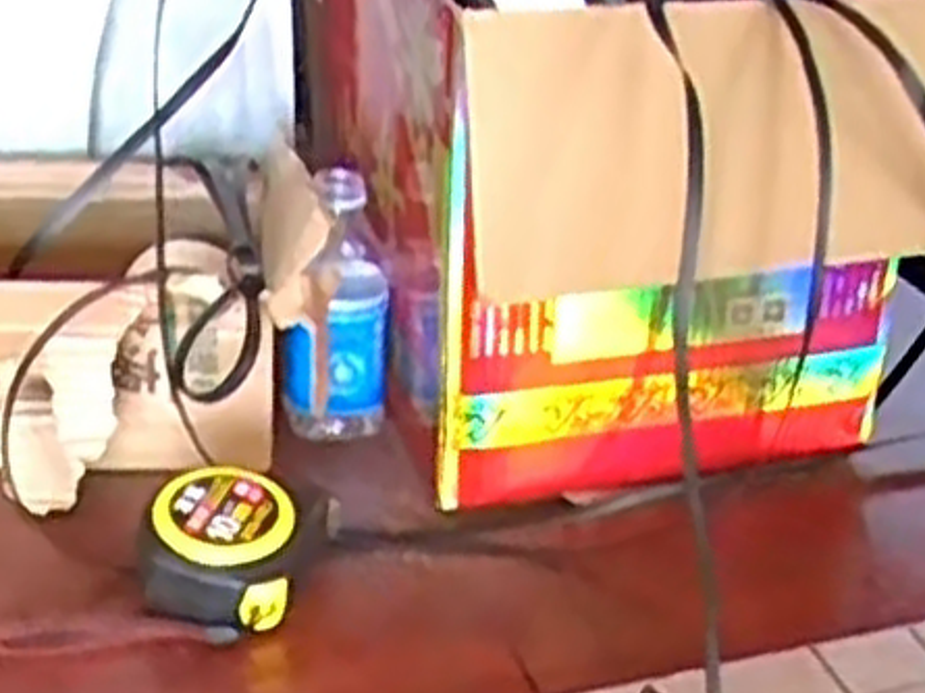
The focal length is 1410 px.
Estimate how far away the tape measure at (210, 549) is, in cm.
70.3
